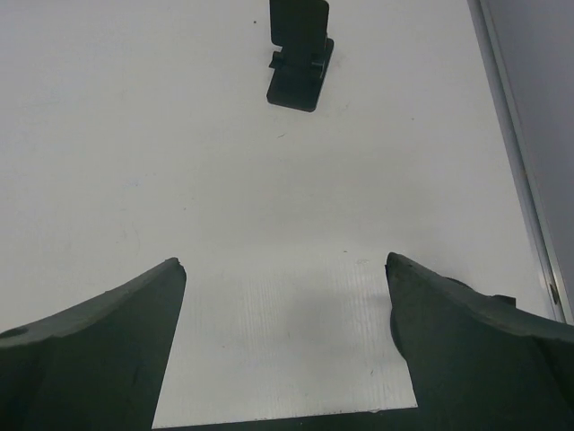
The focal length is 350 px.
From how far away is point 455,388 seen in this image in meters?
0.089

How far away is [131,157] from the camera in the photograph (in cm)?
47.7

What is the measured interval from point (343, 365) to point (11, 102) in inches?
23.26

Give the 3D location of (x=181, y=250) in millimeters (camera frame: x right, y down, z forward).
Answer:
(-135, 38, 444)

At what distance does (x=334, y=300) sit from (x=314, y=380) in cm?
9.3

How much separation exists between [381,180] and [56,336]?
415 mm

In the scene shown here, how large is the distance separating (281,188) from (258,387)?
241 millimetres

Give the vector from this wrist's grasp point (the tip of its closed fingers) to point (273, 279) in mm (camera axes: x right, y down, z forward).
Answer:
(-16, 55, 279)

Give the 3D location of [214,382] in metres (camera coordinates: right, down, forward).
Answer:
(-0.086, 0.191, 0.408)

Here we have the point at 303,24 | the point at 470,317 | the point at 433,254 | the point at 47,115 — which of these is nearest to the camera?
the point at 470,317

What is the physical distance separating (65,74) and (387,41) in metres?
0.470

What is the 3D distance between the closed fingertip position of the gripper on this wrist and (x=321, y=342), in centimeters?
29.1

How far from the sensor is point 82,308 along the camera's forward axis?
92 mm

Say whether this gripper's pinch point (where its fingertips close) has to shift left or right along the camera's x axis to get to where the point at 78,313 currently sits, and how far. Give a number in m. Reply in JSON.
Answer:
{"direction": "left", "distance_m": 0.052}

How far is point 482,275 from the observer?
411 millimetres

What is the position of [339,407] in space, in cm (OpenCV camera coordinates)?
(5.8, 21.1, 39.3)

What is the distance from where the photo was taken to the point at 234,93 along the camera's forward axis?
485 mm

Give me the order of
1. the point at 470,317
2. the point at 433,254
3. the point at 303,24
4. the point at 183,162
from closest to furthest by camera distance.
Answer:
the point at 470,317 → the point at 303,24 → the point at 433,254 → the point at 183,162

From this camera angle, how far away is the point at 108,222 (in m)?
0.460

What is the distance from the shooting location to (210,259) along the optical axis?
0.439m

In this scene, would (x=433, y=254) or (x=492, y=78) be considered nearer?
(x=433, y=254)

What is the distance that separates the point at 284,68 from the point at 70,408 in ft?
1.527

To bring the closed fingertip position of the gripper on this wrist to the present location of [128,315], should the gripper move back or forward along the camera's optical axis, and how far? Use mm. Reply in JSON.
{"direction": "back", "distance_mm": 52}

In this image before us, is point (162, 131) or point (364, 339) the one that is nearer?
point (364, 339)

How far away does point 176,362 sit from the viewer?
0.416 m

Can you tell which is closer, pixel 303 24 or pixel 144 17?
pixel 303 24

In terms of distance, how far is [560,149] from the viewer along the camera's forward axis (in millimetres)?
425
